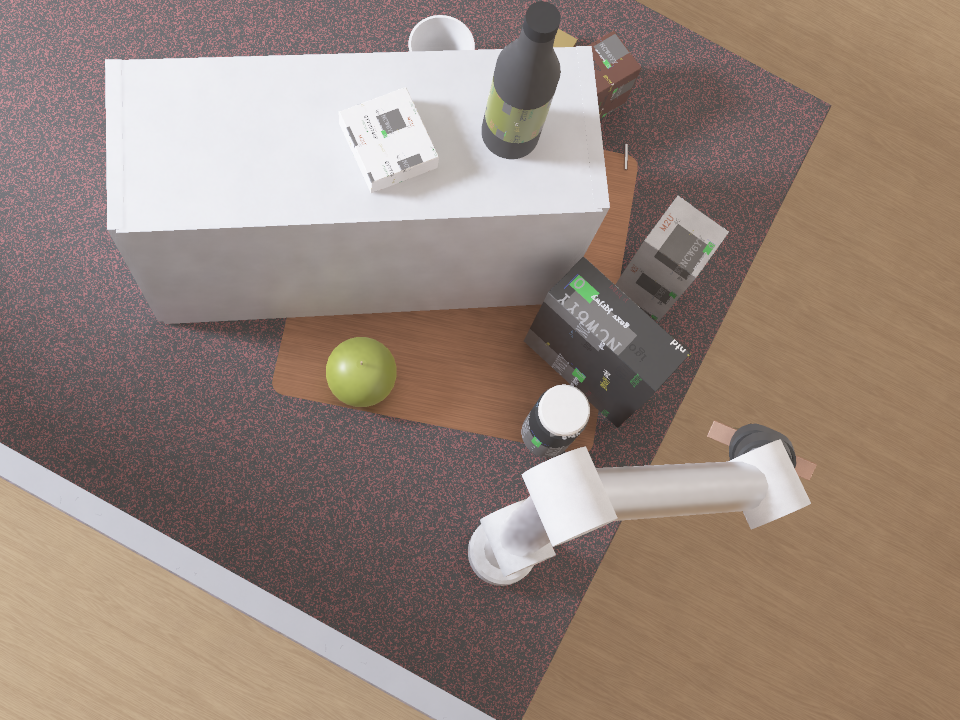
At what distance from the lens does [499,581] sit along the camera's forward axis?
145.9 cm

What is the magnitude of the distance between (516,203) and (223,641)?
1236 mm

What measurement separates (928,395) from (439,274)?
1.371m

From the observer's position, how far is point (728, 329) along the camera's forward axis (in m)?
2.427

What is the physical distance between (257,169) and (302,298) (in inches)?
10.11

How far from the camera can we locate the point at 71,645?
2.169 m

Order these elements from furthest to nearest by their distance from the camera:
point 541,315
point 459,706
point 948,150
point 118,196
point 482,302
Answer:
1. point 948,150
2. point 482,302
3. point 541,315
4. point 118,196
5. point 459,706

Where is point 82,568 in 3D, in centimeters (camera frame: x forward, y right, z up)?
(220.2, -69.8, -36.6)

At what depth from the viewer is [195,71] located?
1264 mm

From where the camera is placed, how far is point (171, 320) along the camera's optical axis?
151.6 cm

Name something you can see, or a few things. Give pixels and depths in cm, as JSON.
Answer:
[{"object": "bottle", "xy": [523, 85], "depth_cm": 112.8}]

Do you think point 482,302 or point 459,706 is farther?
point 482,302

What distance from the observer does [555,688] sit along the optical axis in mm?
2230

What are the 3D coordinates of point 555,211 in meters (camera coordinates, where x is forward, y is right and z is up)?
(1.264, 0.076, 0.150)

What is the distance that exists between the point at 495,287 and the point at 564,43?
0.362m

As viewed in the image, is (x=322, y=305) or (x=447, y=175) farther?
(x=322, y=305)

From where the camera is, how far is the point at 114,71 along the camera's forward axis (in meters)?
1.255

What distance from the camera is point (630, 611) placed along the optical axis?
227.6 centimetres
